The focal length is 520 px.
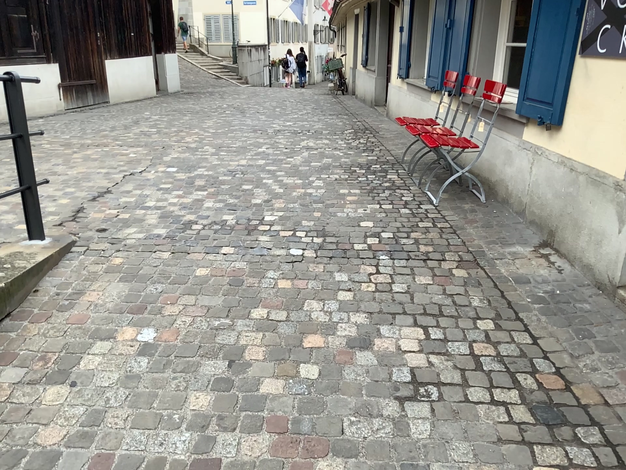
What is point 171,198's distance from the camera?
425cm

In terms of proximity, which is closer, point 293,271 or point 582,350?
point 582,350

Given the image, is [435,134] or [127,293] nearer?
[127,293]

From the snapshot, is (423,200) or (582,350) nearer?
(582,350)

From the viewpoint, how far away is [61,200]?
4094 millimetres

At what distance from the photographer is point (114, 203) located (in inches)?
162

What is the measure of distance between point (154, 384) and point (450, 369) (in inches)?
47.8

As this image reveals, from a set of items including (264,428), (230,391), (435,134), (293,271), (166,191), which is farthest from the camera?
(166,191)

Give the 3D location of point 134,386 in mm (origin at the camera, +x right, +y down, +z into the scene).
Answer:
(-685, 599, 2055)

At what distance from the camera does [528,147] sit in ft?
11.5

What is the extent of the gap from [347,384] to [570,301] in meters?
1.35

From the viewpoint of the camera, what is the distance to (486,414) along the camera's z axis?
6.35 feet

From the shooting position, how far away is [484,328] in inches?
97.2

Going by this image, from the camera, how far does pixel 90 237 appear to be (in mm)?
3426

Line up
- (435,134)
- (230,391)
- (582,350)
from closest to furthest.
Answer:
(230,391), (582,350), (435,134)

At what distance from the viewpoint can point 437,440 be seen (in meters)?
1.82

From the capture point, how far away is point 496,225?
12.0ft

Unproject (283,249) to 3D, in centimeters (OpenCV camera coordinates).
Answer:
(-15, 9, 328)

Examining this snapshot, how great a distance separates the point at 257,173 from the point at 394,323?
282 cm

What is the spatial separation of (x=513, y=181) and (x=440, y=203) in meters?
0.60

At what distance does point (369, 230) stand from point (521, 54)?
63.2 inches

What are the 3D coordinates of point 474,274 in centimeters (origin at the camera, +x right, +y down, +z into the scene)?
(95, 22, 297)

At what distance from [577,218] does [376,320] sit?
1.33 meters
